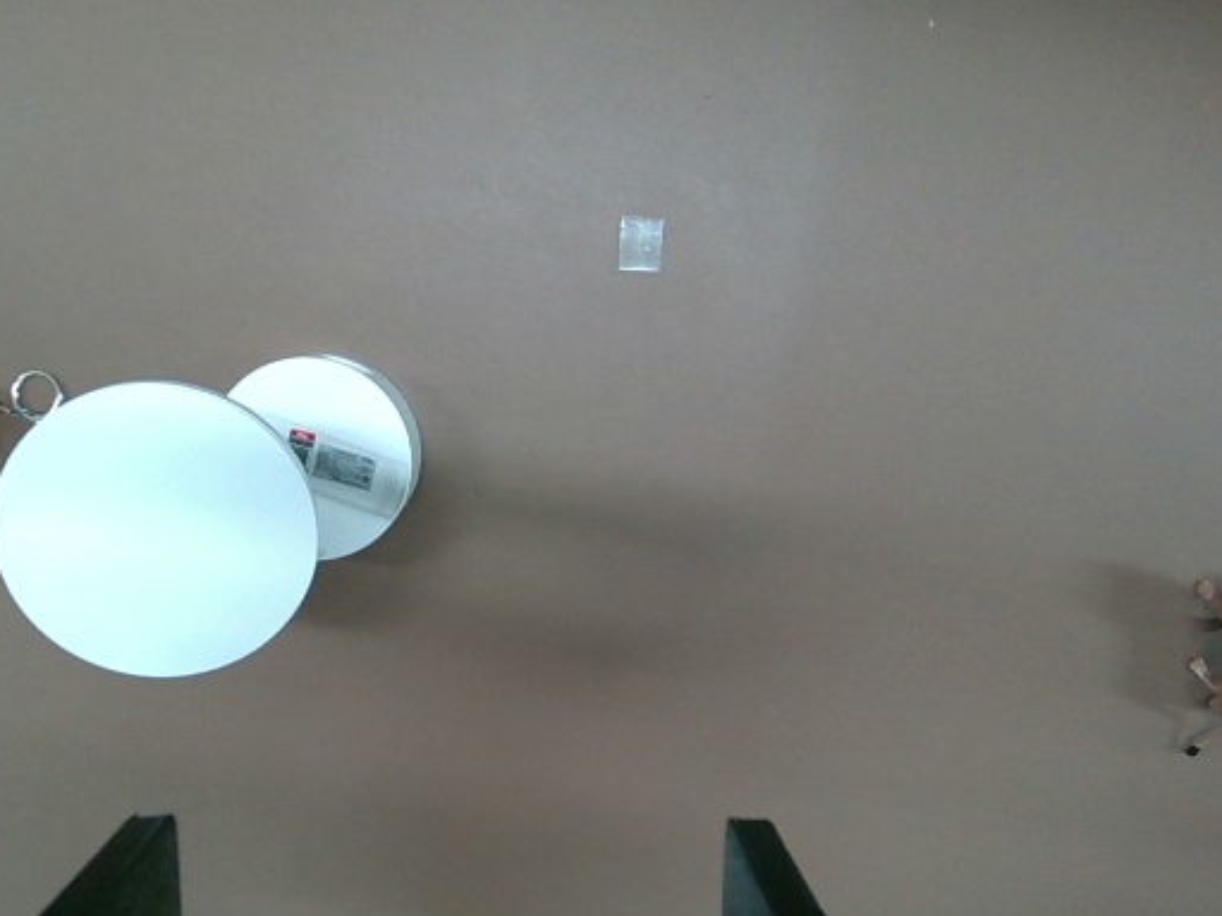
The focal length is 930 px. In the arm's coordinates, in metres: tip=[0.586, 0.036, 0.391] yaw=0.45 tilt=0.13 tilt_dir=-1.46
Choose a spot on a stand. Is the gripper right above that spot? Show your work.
Stand: pixel (156, 529)
Spot straight below the gripper: (524, 451)
Offset right in the image ≈ -0.130 m
Offset up in the image ≈ 0.009 m, after correcting for the viewing angle (in raw pixels, the point is below the landing spot)
Image right, in the arm's axes = (cos(yaw), sin(yaw)) = (cos(0.45), sin(0.45)) = (0.900, 0.435)
Image up, in the arm's axes = (-sin(yaw), cos(yaw)) = (-0.435, 0.900)
Move = offset right × image right + offset up × image up = -0.130 × (0.900, 0.435) + 0.009 × (-0.435, 0.900) = (-0.121, -0.048) m
New position = tip + move = (0.586, 0.036) + (-0.121, -0.048) = (0.465, -0.012) m
Length of the move = √((-0.121)² + (-0.048)²) = 0.130 m
Lined up (within 0.02 m)? 0.130 ≥ 0.02, so no
